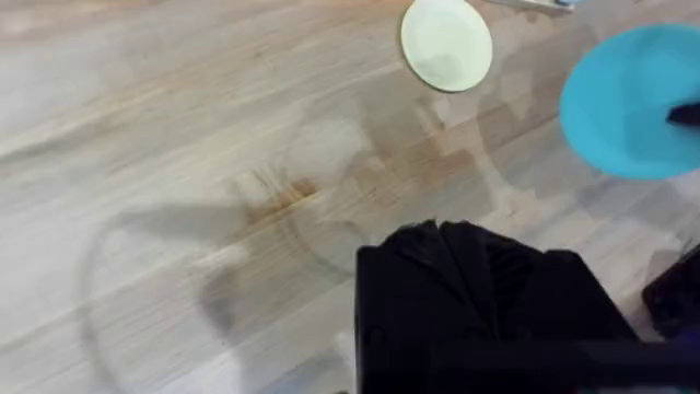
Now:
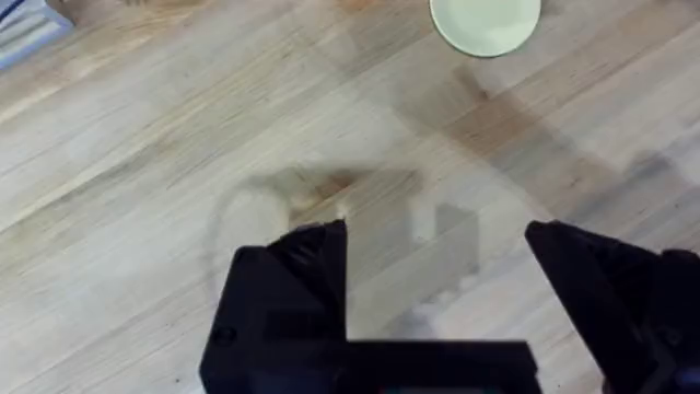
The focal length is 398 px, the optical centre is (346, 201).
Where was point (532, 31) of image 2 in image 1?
[485, 74]
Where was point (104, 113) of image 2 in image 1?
[35, 79]
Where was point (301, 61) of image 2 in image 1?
[273, 64]
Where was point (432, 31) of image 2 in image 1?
[400, 59]
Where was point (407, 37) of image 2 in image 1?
[377, 60]
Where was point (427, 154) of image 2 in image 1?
[388, 173]
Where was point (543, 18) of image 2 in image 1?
[493, 67]
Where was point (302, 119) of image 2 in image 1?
[269, 122]
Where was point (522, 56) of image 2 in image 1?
[474, 96]
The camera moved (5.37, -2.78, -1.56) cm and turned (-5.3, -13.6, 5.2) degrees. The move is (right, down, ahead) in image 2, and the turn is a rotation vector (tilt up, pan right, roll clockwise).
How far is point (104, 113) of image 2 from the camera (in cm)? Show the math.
In image 1: (35, 79)
Lens distortion: small
With the camera's turn undone = (35, 79) rotated by (5.3, 13.6, -5.2) degrees = (150, 80)
Shift in x = 150 − 104 = 46 px
Pixels from centre = 150 − 346 = -196 px
Depth = (focal length × move right − pixels from centre × move ahead) ÷ shift = (398 × 5.37 − (-196) × (-1.56)) ÷ 46 = (2137.26 − 305.76) ÷ 46 = 1831.5 ÷ 46 = 39.8 cm
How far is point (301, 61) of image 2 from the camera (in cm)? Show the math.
In image 1: (273, 64)
Lens distortion: small
With the camera's turn undone = (273, 64) rotated by (5.3, 13.6, -5.2) degrees = (353, 27)
Shift in x = 353 − 301 = 52 px
Pixels from centre = 353 − 346 = 7 px
Depth = (focal length × move right − pixels from centre × move ahead) ÷ shift = (398 × 5.37 − 7 × (-1.56)) ÷ 52 = (2137.26 − (-10.92)) ÷ 52 = 2148.18 ÷ 52 = 41.3 cm
